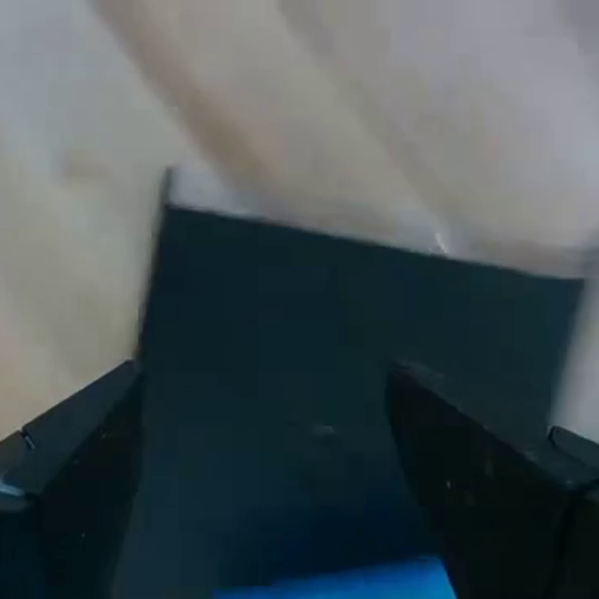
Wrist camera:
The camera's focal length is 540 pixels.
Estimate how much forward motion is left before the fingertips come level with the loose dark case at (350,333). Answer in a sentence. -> Counting only the direction the gripper points, the loose dark case at (350,333) is ahead of the jaw tips by 47 mm.
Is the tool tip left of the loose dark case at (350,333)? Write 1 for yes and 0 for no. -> 1
